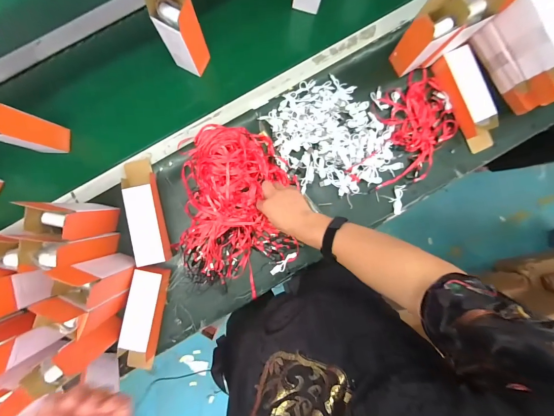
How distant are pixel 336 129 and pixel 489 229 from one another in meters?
1.446

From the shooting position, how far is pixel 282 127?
2.207 feet

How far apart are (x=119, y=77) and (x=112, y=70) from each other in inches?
0.78

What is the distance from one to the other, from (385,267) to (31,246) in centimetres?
59.7

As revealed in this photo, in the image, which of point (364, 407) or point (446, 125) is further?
point (446, 125)

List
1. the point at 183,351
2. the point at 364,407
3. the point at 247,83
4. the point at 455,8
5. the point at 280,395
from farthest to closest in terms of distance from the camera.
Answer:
the point at 183,351 > the point at 247,83 > the point at 455,8 > the point at 280,395 > the point at 364,407

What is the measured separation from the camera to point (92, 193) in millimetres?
670

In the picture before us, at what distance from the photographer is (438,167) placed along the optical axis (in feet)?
2.315

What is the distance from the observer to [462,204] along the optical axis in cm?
157.8

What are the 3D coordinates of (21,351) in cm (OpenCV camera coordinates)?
(-48.7, 27.2, 53.1)

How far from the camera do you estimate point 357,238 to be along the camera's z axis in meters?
0.451

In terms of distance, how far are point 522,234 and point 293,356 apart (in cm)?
178.9

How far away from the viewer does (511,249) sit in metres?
1.606

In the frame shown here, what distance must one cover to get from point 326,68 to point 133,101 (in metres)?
0.491

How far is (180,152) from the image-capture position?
26.72 inches

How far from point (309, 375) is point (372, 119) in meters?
0.590

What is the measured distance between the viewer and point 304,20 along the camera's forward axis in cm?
73.2

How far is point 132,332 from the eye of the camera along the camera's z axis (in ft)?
2.046

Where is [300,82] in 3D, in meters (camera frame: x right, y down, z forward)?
(0.058, -0.308, 0.685)

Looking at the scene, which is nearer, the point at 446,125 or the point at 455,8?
the point at 455,8

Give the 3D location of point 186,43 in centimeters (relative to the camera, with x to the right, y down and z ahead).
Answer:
(-17.5, -32.0, 54.3)

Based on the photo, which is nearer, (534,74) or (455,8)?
(455,8)

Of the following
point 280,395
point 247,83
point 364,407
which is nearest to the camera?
point 364,407
